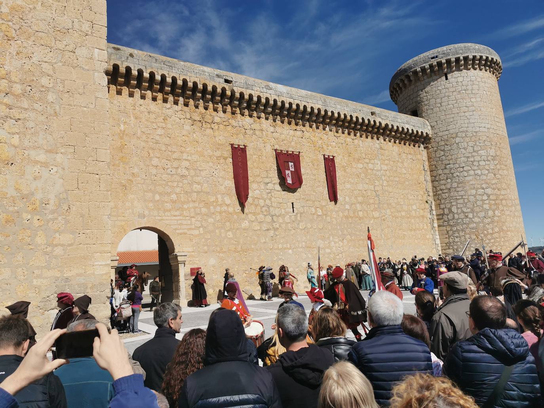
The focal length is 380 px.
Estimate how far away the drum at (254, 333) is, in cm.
373.4
